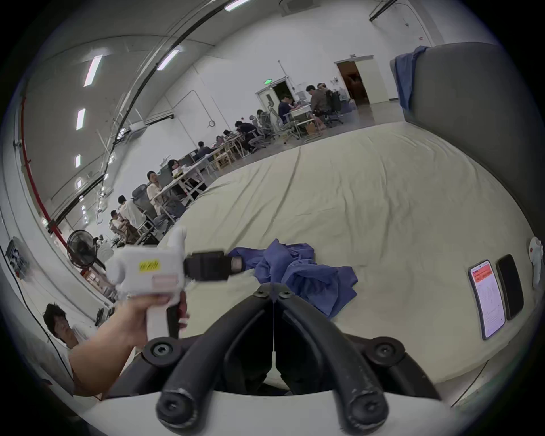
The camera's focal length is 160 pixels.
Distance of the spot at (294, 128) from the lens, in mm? approx. 3794 mm
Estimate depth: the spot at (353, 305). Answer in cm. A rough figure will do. approx. 26 cm
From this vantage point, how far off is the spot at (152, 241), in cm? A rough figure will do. approx. 177 cm
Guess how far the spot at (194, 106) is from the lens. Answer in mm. approx. 6383 mm
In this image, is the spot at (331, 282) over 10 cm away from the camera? yep
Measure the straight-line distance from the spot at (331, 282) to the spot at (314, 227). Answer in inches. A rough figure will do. approx. 9 in
